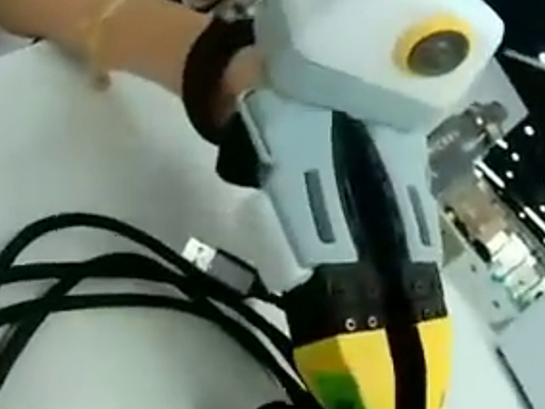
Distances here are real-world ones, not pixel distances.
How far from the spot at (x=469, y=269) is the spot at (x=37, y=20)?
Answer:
~306.2 cm
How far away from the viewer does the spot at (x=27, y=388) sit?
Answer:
~8.5 cm
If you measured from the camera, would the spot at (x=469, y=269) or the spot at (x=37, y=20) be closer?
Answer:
The spot at (x=37, y=20)
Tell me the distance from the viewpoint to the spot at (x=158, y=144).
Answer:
~24.9 cm
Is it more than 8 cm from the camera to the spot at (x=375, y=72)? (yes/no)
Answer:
Yes
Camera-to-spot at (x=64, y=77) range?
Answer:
~21.5 cm
